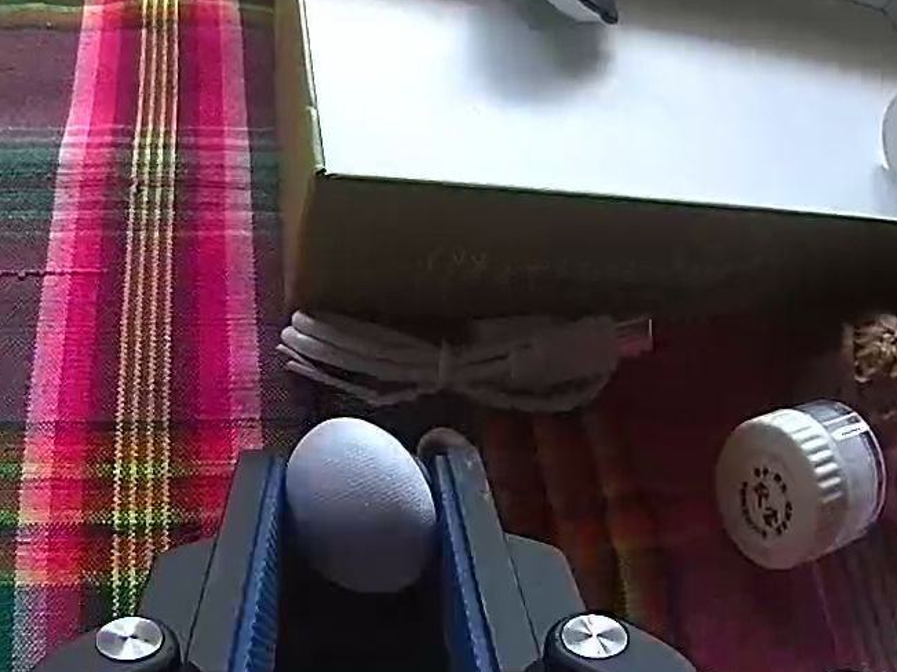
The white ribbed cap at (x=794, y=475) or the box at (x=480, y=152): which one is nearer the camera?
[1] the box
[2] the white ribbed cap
[2] the white ribbed cap

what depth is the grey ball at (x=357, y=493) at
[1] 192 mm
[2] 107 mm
[2] 107 mm

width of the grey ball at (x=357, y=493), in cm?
1.9 cm

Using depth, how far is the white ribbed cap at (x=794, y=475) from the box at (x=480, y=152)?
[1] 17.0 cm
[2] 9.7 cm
[2] 9.7 cm

